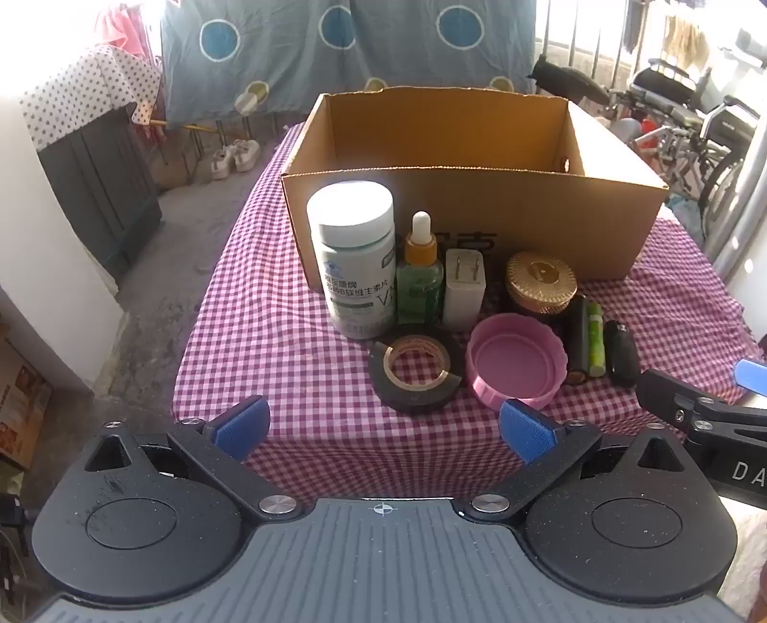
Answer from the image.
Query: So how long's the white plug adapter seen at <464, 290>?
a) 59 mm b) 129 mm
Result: a)
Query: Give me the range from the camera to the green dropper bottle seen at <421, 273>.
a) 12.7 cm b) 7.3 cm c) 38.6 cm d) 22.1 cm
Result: d)
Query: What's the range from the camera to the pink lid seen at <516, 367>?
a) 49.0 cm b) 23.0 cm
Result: b)
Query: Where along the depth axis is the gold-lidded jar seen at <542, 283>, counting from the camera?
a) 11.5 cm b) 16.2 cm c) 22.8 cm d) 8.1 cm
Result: c)
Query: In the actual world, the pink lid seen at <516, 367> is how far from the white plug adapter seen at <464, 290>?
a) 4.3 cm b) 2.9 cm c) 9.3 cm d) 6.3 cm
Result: d)
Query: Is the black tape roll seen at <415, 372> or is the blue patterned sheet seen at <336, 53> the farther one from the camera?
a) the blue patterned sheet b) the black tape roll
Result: a)
